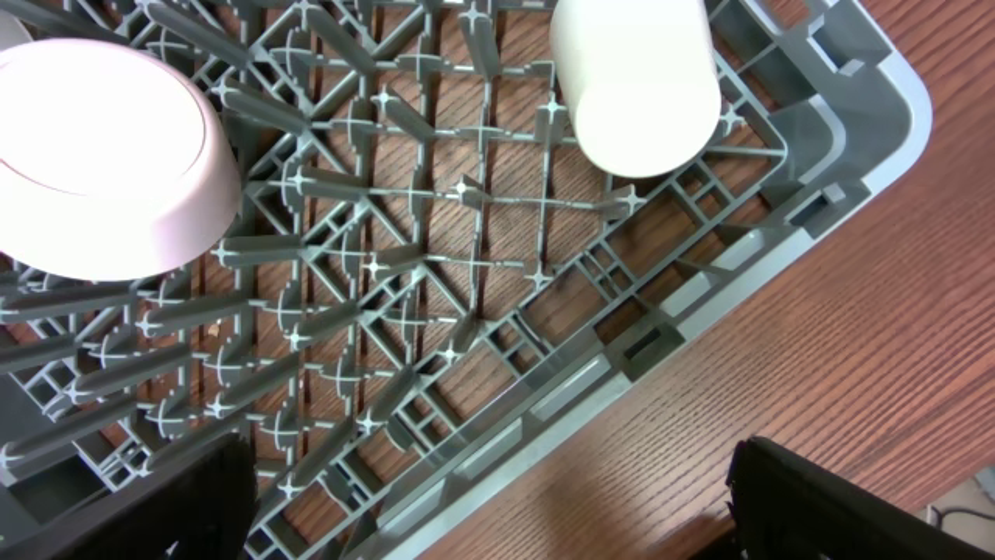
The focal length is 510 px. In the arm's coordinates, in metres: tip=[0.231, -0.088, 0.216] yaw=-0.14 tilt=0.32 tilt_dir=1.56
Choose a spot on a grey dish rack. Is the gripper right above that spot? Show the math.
Grey dish rack: at (824, 91)
Where the gripper would land: (510, 296)
Error right in the picture ≈ 0.144 m
Error up in the picture ≈ 0.107 m
Picture right, in the arm's axes = (cos(yaw), sin(yaw)) = (cos(-0.14), sin(-0.14)) = (0.990, -0.140)
Picture up, in the arm's axes = (-sin(yaw), cos(yaw)) = (0.140, 0.990)
Move = error right * picture right + error up * picture up = 0.144 * (0.990, -0.140) + 0.107 * (0.140, 0.990) = (0.158, 0.086) m
Target = tip + move = (0.231, -0.088) + (0.158, 0.086) = (0.389, -0.002) m
Length of the move = sqrt(0.158^2 + 0.086^2) = 0.180 m
Lined up (within 0.02 m)? 0.180 >= 0.02, so no
